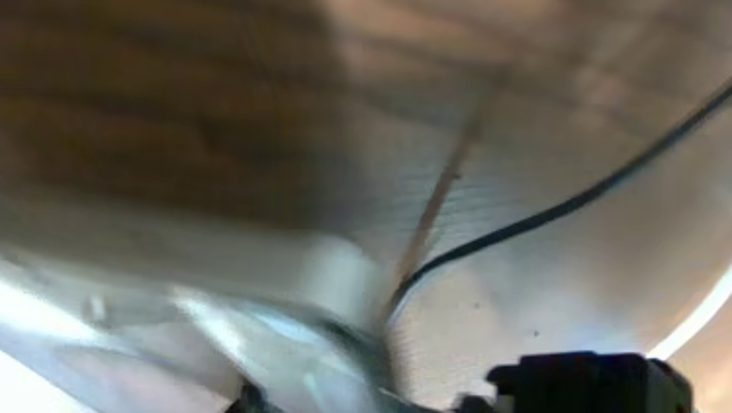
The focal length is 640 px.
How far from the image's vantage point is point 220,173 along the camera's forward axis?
0.154m

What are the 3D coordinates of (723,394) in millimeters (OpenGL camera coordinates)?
(499, -263, -881)

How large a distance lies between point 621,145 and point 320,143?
15.8cm

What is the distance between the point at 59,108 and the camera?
0.398ft

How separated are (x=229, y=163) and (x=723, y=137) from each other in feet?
0.927

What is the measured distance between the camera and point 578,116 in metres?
0.234

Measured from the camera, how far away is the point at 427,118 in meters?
0.185

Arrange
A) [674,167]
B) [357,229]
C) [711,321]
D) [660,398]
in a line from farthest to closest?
[711,321], [674,167], [357,229], [660,398]

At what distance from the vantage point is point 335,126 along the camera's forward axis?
0.166 metres

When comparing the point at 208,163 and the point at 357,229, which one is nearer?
the point at 208,163

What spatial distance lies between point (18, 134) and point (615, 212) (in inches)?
10.51

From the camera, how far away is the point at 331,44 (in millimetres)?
149

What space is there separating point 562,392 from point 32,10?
157 mm

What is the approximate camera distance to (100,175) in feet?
0.445

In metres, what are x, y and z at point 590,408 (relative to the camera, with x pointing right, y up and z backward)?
(0.059, -0.053, -0.167)

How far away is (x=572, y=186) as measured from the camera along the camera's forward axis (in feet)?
0.873

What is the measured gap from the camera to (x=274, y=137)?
15.7 cm

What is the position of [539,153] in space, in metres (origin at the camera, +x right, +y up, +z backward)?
(0.063, 0.019, -0.233)

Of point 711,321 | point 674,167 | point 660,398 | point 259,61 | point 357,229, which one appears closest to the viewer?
point 259,61

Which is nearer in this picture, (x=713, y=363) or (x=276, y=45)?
(x=276, y=45)

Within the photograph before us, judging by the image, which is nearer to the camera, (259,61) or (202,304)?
(259,61)

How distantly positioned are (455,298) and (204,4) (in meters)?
0.177

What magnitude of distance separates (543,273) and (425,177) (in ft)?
0.426
